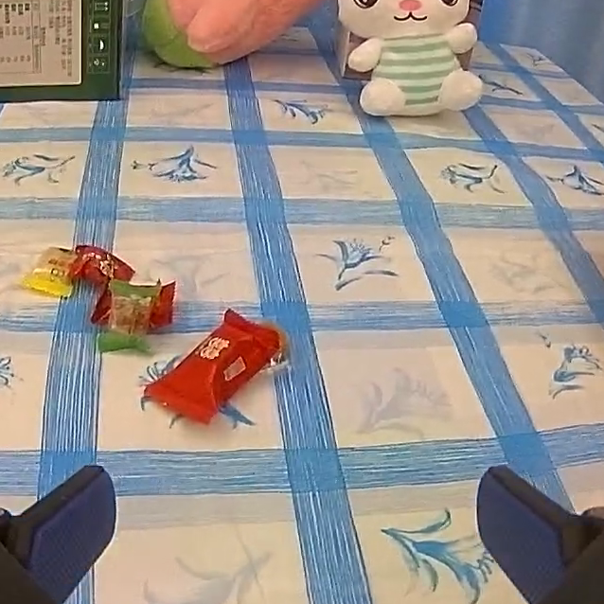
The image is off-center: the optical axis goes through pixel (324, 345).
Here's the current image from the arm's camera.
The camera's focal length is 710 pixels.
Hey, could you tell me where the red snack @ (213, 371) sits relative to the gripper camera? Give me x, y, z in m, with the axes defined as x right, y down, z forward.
(-0.042, 0.032, 0.348)
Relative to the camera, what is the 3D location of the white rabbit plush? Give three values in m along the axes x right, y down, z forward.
(0.089, -0.272, 0.586)
